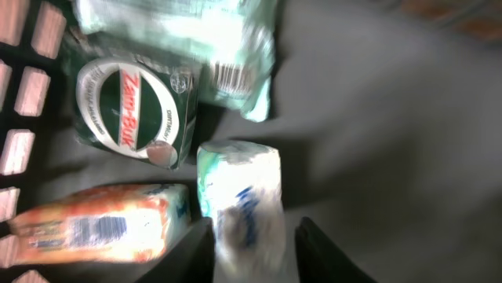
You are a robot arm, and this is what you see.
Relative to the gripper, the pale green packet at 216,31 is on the left.
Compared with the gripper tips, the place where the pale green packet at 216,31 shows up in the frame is higher.
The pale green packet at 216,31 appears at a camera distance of 130mm.
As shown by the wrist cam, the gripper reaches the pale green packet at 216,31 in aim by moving up.
